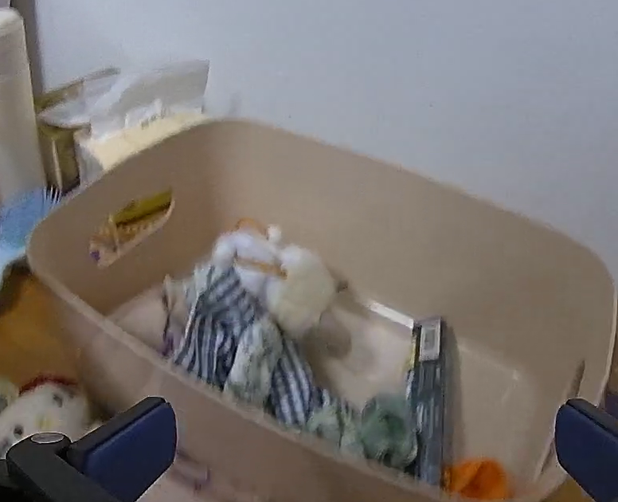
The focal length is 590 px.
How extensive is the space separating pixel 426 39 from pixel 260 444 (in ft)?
1.193

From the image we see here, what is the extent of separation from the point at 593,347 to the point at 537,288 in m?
0.071

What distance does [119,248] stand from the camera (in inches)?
16.15

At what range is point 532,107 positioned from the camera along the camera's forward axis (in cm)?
45.4

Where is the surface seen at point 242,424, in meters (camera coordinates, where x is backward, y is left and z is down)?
(-0.236, 0.028, 0.070)

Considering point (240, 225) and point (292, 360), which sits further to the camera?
point (240, 225)

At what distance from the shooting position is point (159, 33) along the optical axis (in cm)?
59.9

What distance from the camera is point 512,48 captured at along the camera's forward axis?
0.438 metres

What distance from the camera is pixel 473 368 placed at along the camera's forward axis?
409 millimetres

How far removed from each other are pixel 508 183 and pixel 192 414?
1.169 feet

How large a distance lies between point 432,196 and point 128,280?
0.725ft

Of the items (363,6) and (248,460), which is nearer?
(248,460)

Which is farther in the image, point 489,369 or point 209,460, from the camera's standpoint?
point 489,369

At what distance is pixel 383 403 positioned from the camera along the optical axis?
1.060 ft

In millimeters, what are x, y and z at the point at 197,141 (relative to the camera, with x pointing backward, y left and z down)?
(-429, 83, -80)

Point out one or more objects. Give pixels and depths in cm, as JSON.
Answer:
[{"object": "white plush toy", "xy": [299, 293], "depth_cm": 36.6}, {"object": "striped cloth", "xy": [251, 345], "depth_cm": 33.3}, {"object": "dark flat box", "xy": [430, 393], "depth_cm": 37.1}]

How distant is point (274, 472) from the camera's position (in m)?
0.248

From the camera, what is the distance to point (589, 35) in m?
0.401
